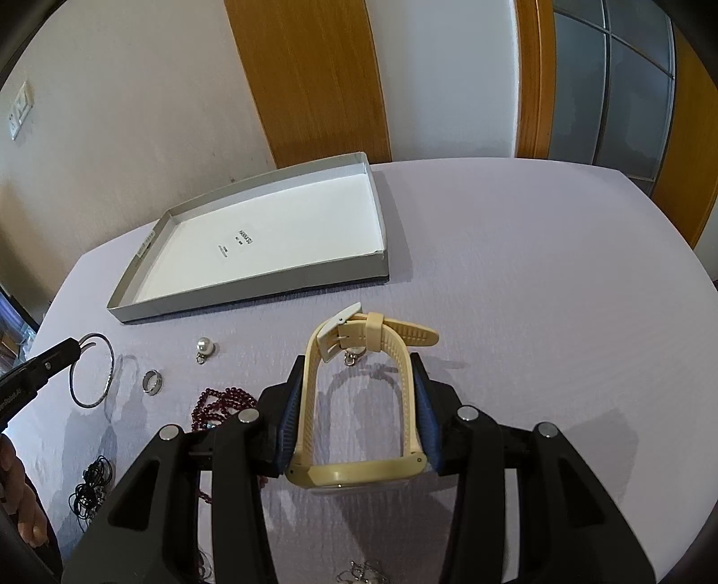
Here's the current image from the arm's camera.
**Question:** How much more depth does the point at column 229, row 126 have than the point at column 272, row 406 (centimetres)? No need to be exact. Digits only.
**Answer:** 23

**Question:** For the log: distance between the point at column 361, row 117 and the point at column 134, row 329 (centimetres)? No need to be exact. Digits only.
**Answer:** 37

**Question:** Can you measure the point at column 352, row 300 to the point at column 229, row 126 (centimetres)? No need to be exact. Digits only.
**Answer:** 32

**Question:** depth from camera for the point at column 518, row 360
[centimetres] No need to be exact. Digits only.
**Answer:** 15

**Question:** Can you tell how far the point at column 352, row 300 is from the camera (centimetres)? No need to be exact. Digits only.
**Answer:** 20

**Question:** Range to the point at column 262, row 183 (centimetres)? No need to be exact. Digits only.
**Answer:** 32

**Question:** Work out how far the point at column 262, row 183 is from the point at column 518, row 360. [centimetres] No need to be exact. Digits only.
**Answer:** 34

